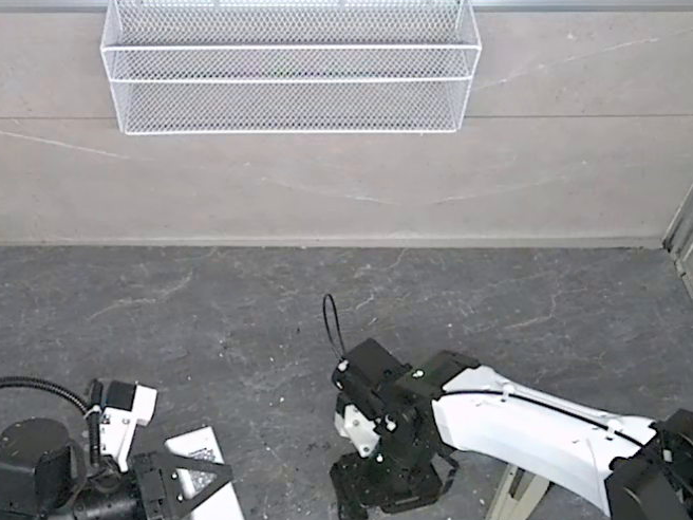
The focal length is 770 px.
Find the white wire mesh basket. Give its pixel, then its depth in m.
(217, 43), 0.935 m
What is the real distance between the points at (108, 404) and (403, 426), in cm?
27.9
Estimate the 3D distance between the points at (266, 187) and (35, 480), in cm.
67.1
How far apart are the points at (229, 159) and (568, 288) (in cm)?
55.4
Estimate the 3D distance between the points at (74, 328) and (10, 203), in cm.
23.6
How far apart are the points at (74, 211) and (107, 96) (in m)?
0.35
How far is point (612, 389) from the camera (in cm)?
106.7
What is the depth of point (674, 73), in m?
1.04
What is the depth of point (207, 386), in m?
1.06
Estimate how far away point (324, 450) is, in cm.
99.5
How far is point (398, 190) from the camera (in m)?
1.19
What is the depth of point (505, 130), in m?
1.10
